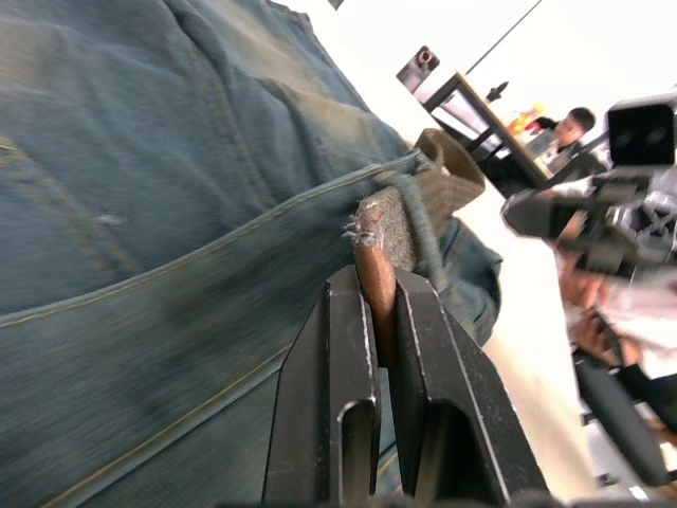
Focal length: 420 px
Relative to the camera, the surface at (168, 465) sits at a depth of 10.8cm.
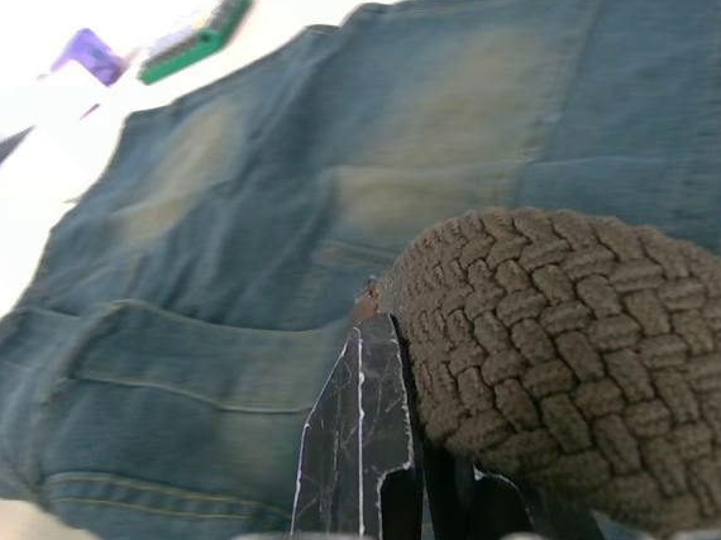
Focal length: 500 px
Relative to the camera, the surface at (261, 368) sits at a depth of 21.6cm.
